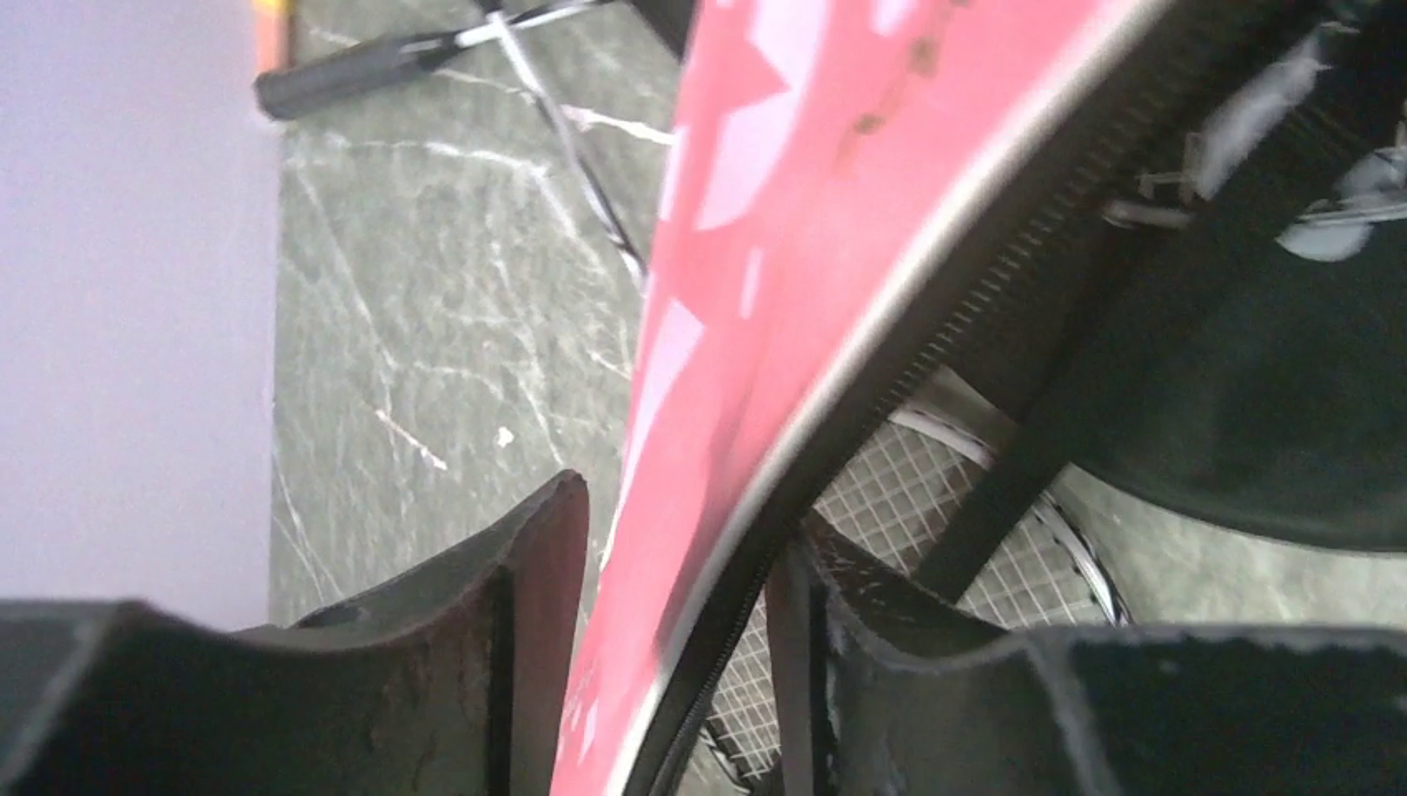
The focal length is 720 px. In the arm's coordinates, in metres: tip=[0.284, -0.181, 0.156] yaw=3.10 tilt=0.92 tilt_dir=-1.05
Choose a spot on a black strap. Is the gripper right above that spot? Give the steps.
Black strap: at (1341, 123)
Going straight down, the gripper lands at: (908, 406)
Offset right in the picture ~ 0.112 m
Offset up in the picture ~ 0.084 m
Picture right, in the arm's axes = (cos(yaw), sin(yaw)) = (cos(3.10), sin(3.10)) = (-0.999, 0.042)
Picture up, in the arm's axes = (-sin(yaw), cos(yaw)) = (-0.042, -0.999)
Move = offset right * picture right + offset up * picture up = 0.112 * (-0.999, 0.042) + 0.084 * (-0.042, -0.999) = (-0.115, -0.079) m
Goal = tip + move = (0.284, -0.181) + (-0.115, -0.079) = (0.169, -0.260) m
Length of the move = sqrt((-0.115)**2 + (-0.079)**2) = 0.140 m
Lined up (within 0.02 m)? 0.140 >= 0.02, so no
